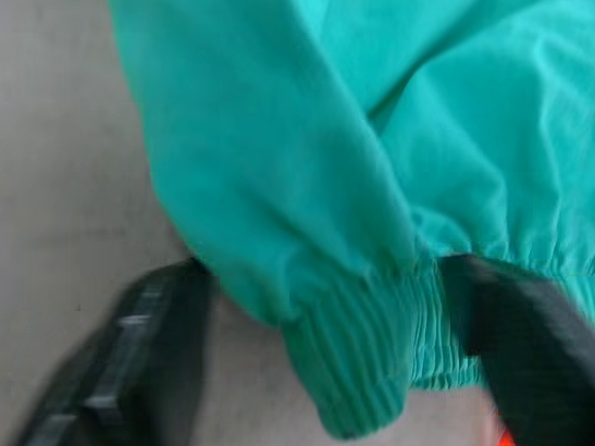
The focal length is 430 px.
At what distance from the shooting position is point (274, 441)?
0.331 ft

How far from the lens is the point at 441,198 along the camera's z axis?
0.103 meters

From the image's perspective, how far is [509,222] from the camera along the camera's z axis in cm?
11.0

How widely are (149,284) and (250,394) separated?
0.035 metres

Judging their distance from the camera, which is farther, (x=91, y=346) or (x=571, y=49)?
(x=571, y=49)

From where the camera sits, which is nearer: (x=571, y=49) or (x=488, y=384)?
(x=488, y=384)

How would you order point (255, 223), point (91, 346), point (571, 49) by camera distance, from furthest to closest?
1. point (571, 49)
2. point (255, 223)
3. point (91, 346)

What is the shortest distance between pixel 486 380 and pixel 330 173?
0.051 m

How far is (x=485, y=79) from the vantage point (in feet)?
0.352

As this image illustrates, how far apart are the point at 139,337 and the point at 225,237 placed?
30 mm

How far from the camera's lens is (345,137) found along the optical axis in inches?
3.26

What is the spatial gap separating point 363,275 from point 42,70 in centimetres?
9.0

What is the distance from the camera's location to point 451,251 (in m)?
0.103

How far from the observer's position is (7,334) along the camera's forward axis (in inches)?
3.55

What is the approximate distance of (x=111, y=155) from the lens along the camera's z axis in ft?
0.334

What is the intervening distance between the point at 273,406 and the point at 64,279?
5.6cm

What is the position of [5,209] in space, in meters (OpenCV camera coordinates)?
(-0.066, -0.003, 0.094)

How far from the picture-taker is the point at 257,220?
3.45 inches

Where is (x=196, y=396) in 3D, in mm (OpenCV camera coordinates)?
(-20, 34, 82)

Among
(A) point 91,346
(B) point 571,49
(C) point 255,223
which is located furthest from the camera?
(B) point 571,49

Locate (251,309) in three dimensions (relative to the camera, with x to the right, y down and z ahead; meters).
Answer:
(-0.010, 0.019, 0.093)

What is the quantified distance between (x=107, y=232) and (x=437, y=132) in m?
0.082

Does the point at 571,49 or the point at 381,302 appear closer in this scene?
the point at 381,302
